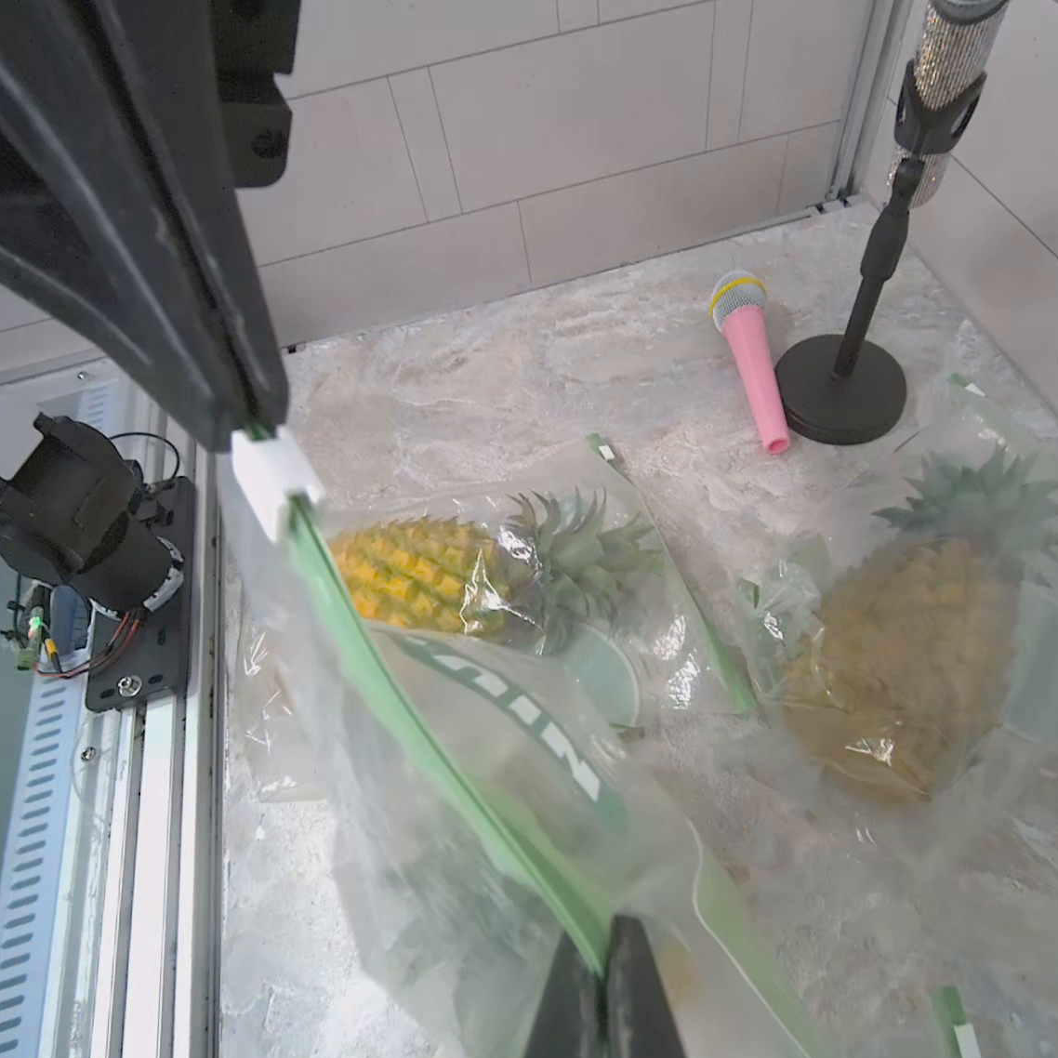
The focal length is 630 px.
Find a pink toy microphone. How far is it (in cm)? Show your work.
Location: (738, 299)
Edge pixels: (733, 272), (761, 440)
Size in the image = sqrt((761 - 733)^2 + (440 - 272)^2) = 170 px
True size: about 15.8 cm
Depth = focal length * true size / size in the image = 630 * 15.8 / 170 = 58.6 cm
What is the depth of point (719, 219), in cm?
76.4
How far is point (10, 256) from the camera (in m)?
0.12
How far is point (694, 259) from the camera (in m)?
0.68
